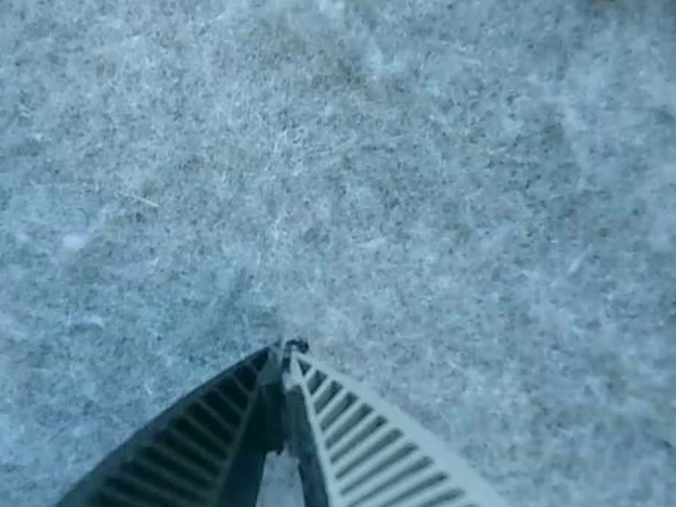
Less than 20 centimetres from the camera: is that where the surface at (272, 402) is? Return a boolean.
true

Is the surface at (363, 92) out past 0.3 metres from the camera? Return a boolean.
false

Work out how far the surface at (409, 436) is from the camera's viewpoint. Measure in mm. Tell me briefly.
The range from the camera to the surface at (409, 436) is 95 millimetres.

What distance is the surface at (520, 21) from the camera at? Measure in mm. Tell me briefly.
The surface at (520, 21) sits 135 millimetres from the camera.

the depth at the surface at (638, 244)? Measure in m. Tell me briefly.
The z-distance from the camera to the surface at (638, 244) is 0.129 metres.

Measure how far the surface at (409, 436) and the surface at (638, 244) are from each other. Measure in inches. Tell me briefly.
As the crow flies, the surface at (409, 436) to the surface at (638, 244) is 2.5 inches.

